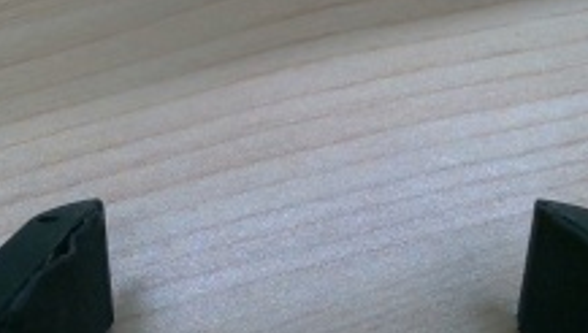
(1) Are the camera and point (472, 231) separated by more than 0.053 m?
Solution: yep
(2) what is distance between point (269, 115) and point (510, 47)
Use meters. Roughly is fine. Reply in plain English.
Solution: The real-world distance between point (269, 115) and point (510, 47) is approximately 0.06 m.
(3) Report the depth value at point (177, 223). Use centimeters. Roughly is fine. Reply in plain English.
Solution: The estimated depth of point (177, 223) from the camera is 11 cm.
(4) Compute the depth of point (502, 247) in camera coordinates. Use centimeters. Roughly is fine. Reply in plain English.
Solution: Seen from the camera, point (502, 247) lies at a depth of 11 cm.
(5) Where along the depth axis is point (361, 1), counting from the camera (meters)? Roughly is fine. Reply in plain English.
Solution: The range from the camera to point (361, 1) is 0.15 m.
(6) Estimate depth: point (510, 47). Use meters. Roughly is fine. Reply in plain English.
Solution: From the viewpoint of this photo, point (510, 47) is 0.14 m away.
